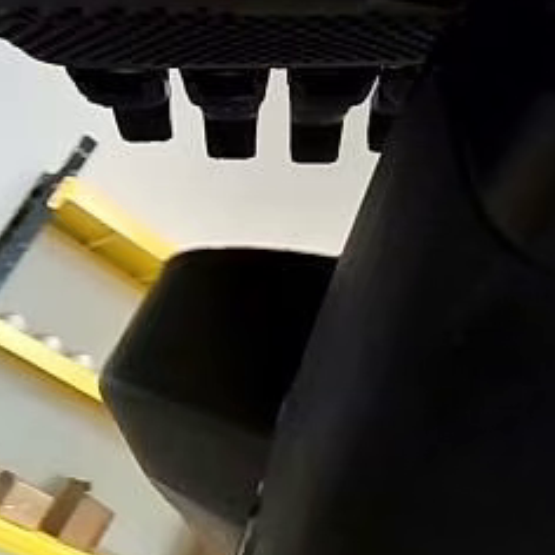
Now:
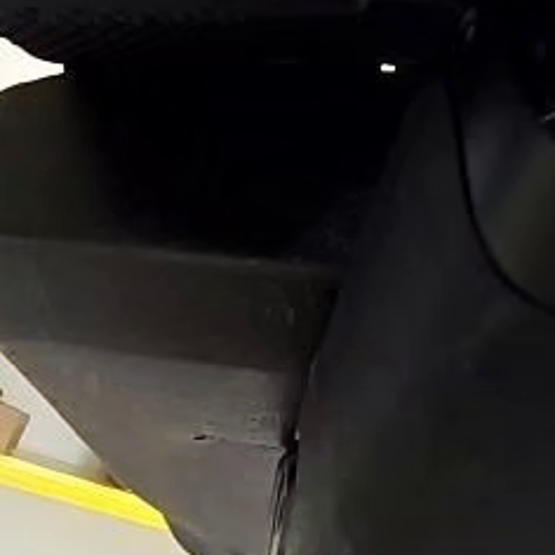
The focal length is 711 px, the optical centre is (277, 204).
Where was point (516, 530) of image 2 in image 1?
on the gripper
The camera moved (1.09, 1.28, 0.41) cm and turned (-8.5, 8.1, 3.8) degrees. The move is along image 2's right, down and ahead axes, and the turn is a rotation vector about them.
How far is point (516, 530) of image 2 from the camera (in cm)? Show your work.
In image 1: it moves with the camera, so can't triangulate
Depth by eye ≈ 7.1 cm
